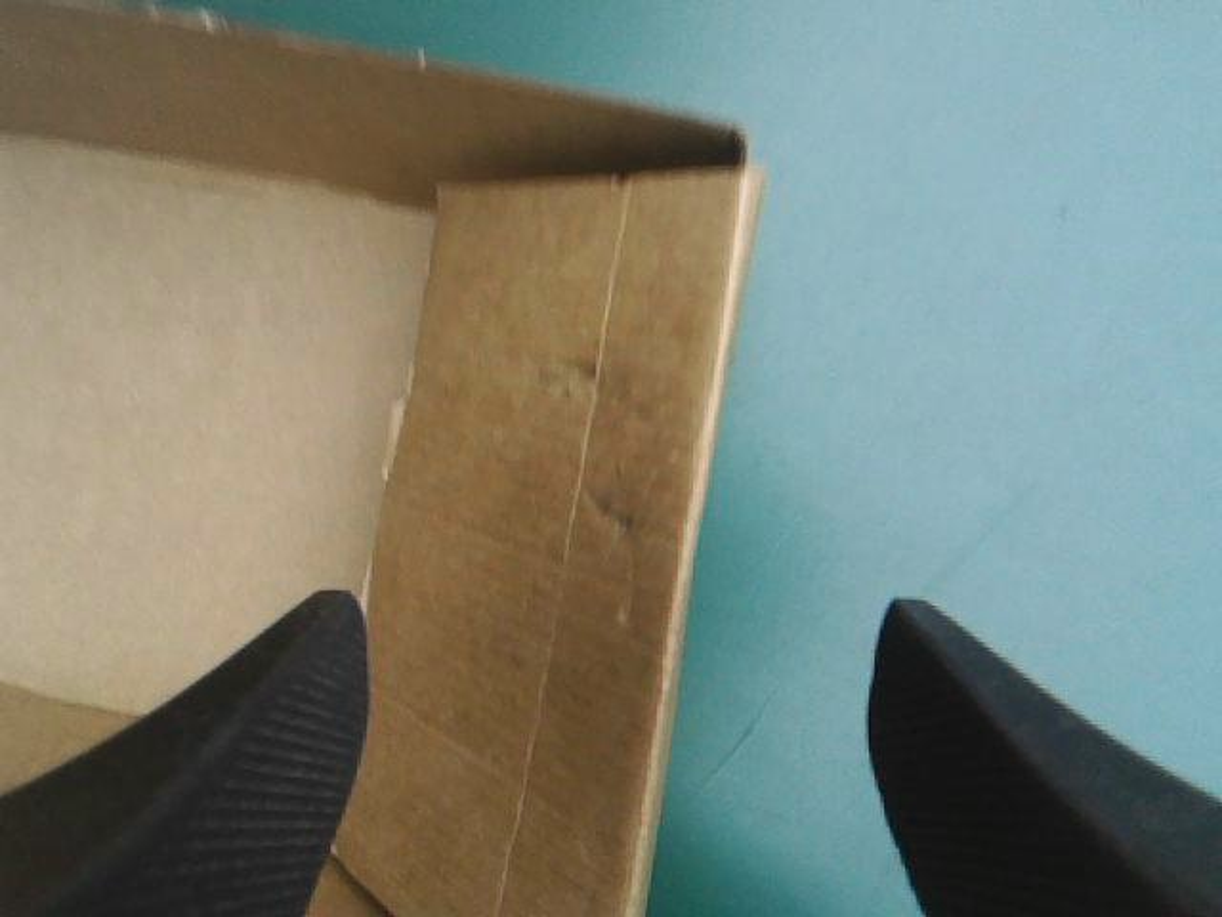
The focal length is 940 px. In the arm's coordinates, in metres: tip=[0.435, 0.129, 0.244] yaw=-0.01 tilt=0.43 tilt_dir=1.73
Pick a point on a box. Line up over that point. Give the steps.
Box: at (363, 323)
Spot straight below the gripper: (638, 594)
Gap right in the picture ≈ -0.088 m
Gap up in the picture ≈ 0.067 m
Picture right, in the arm's axes = (cos(yaw), sin(yaw)) = (cos(-0.01), sin(-0.01)) = (1.000, -0.010)
Picture up, in the arm's axes = (-sin(yaw), cos(yaw)) = (0.010, 1.000)
Move = gap right * picture right + gap up * picture up = -0.088 * (1.000, -0.010) + 0.067 * (0.010, 1.000) = (-0.087, 0.068) m
Target = tip + move = (0.435, 0.129) + (-0.087, 0.068) = (0.348, 0.197) m
Length of the move = sqrt((-0.087)^2 + 0.068^2) = 0.110 m
Already lined up (within 0.02 m)? 0.110 >= 0.02, so no
